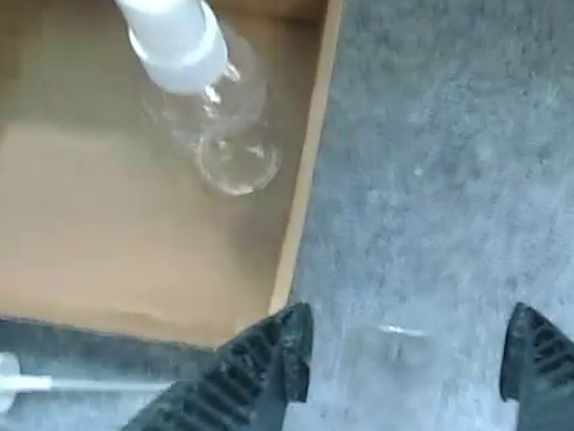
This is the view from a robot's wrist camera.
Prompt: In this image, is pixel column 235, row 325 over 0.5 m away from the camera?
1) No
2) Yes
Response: 1) No

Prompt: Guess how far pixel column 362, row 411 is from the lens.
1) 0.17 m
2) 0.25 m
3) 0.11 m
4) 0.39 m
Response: 2) 0.25 m

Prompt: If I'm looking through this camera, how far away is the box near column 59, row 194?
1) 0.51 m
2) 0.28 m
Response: 2) 0.28 m

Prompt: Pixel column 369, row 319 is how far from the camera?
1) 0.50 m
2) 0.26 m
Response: 2) 0.26 m

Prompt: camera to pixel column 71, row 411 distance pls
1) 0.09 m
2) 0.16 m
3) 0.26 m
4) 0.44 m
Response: 3) 0.26 m

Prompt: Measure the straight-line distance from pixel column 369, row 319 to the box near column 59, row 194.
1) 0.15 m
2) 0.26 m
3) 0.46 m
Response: 1) 0.15 m

